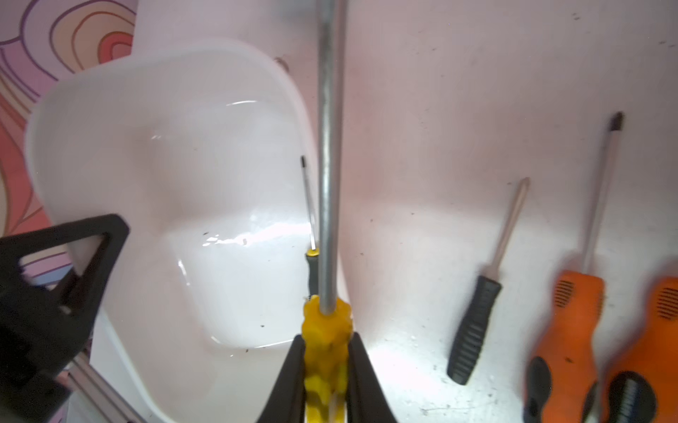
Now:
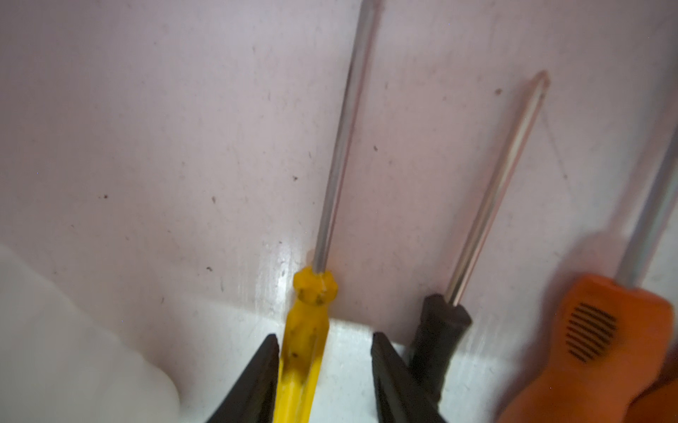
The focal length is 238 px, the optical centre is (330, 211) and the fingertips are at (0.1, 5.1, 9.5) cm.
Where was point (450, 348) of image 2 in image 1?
[490, 301]
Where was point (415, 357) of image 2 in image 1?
[471, 305]
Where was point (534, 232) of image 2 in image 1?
[536, 247]
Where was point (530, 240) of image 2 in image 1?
[535, 251]
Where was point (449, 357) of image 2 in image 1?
[491, 307]
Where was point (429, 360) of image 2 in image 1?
[478, 302]
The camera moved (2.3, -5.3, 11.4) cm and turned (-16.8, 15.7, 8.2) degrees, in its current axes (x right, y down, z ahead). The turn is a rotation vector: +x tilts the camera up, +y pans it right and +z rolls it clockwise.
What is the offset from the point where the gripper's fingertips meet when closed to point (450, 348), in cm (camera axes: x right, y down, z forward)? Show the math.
Same point in image 1: (490, 301)
Lens distortion: small
Corrected for the turn = (490, 301) rotated by (16.8, -15.7, -8.2) degrees = (408, 206)
Parallax in y = 206 - 348 = -142 px
Pixels from centre = 206 - 211 = -5 px
Depth = (focal length × move down - pixels from centre × move ahead) / parallax = (238 × (-5.3) - (-5) × 11.4) / (-142) = (-1261.4 - (-57)) / (-142) = -1204.4 / (-142) = 8.5 cm
Right of the camera ≈ 4.2 cm
Down from the camera ≈ 4.6 cm
Offset = (right, down, depth) - fingertips = (4.2, 4.6, 8.5) - (0.1, 5.1, 9.5) = (4.1, -0.5, -1.0) cm
Between the fingers? maybe
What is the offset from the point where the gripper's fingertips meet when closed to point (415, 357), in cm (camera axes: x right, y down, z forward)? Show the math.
Same point in image 1: (471, 305)
Lens distortion: small
Corrected for the turn = (471, 305) rotated by (16.8, -15.7, -8.2) degrees = (394, 212)
Parallax in y = 212 - 357 = -145 px
Pixels from centre = 212 - 211 = 1 px
Depth = (focal length × move down - pixels from centre × move ahead) / parallax = (238 × (-5.3) - 1 × 11.4) / (-145) = (-1261.4 - 11.4) / (-145) = -1272.8 / (-145) = 8.8 cm
Right of the camera ≈ 3.1 cm
Down from the camera ≈ 5.1 cm
Offset = (right, down, depth) - fingertips = (3.1, 5.1, 8.8) - (0.1, 5.1, 9.5) = (3.0, 0.0, -0.7) cm
Between the fingers? maybe
